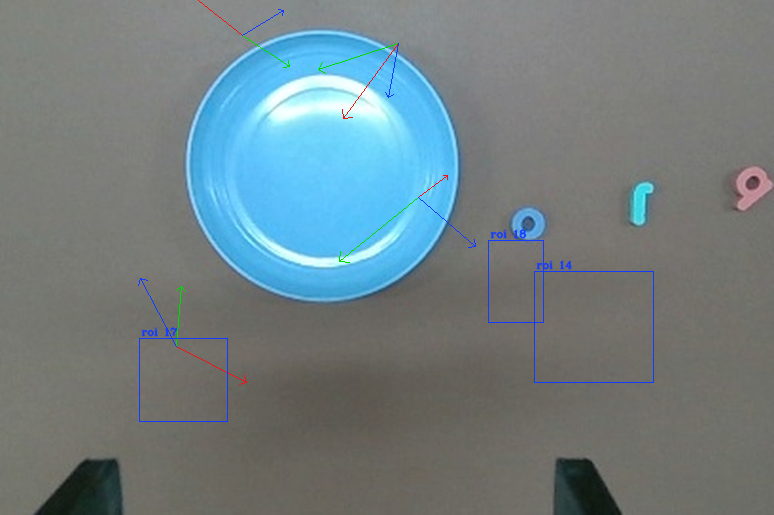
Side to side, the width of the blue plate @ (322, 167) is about 19.9 cm.
